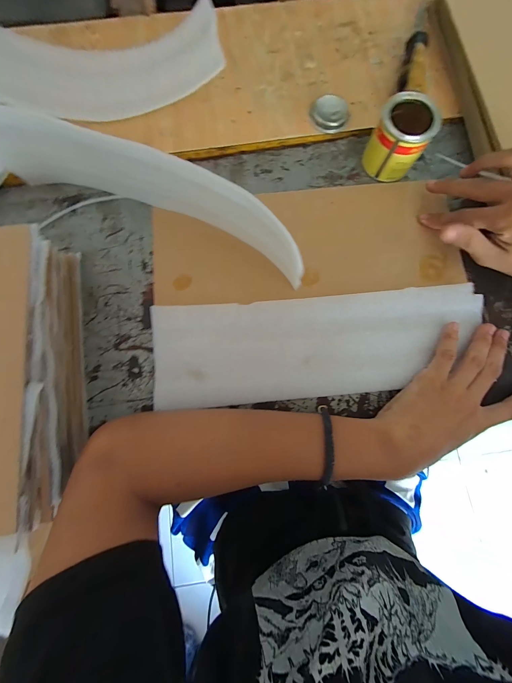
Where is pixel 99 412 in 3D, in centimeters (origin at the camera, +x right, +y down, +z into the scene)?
(-16.0, 7.1, 26.7)

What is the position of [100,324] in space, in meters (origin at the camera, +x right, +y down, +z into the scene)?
(-0.168, -0.020, 0.277)

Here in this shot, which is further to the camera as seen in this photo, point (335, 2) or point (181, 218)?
point (335, 2)

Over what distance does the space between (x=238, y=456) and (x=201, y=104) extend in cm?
40.1

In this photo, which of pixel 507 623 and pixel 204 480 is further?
pixel 507 623

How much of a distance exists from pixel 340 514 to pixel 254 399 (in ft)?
1.011

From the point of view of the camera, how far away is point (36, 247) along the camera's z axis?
219 millimetres

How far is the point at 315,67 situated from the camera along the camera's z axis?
0.312 meters

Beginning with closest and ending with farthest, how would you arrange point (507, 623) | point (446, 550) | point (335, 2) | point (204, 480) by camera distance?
point (204, 480) < point (507, 623) < point (335, 2) < point (446, 550)

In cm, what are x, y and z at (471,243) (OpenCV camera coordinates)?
(20.7, -9.6, 24.2)

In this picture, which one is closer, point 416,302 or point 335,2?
point 416,302

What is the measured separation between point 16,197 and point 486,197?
1.680ft

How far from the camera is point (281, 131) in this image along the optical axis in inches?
11.91

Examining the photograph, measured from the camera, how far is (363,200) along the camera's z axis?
29.2 cm

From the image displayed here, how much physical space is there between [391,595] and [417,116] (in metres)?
0.492

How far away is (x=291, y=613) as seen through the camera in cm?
27.5

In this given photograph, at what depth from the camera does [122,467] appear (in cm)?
19.9

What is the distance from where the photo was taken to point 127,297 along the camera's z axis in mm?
283

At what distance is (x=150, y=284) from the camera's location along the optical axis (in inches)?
11.23

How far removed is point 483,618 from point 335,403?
267mm

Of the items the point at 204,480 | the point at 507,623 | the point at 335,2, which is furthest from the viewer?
the point at 335,2

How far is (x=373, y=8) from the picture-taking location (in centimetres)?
32.7

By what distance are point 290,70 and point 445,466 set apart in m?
1.432
